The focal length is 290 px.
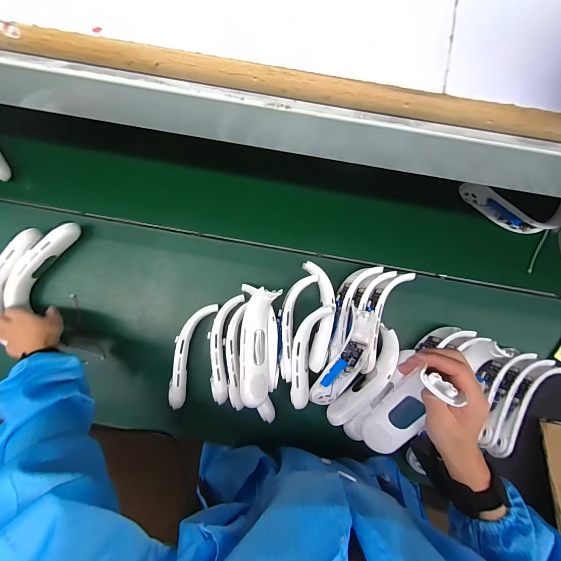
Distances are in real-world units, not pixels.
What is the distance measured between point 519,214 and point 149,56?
65.2 cm

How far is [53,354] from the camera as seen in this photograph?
37.6cm

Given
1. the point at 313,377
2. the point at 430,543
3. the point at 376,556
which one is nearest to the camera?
the point at 376,556

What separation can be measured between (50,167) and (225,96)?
2.319 ft

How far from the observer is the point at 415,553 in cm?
24.0

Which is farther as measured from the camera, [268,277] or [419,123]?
[268,277]

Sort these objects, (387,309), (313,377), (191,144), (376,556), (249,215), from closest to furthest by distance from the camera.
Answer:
1. (376,556)
2. (313,377)
3. (387,309)
4. (191,144)
5. (249,215)

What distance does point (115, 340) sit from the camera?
1.807 feet

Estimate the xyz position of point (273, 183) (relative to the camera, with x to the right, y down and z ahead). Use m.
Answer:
(-0.022, -0.283, 0.834)

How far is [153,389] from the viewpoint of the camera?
0.548 metres

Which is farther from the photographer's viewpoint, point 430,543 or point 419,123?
point 430,543

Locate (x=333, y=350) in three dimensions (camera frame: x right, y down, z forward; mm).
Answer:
(93, 125, 521)

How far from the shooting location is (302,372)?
1.685 ft

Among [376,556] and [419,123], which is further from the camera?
[376,556]

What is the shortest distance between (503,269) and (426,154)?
12.32 inches

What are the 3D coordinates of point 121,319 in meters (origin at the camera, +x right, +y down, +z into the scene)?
(-0.310, 0.076, 0.553)

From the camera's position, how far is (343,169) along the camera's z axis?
0.757 meters

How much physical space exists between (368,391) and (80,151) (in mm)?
781

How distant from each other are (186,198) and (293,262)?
0.445 metres

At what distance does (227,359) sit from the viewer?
20.05 inches

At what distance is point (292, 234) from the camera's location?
2.930 ft

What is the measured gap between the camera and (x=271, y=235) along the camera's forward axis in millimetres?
911

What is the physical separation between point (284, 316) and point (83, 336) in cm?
39.1
